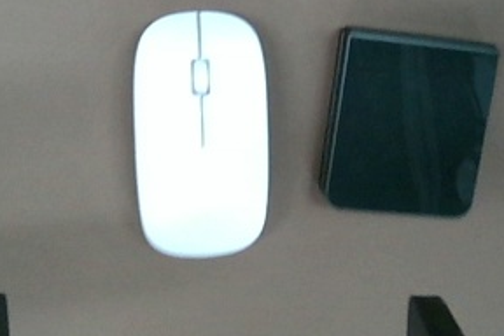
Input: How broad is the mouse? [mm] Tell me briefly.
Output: About 56mm across.
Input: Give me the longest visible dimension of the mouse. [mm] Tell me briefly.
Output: Approximately 109mm.
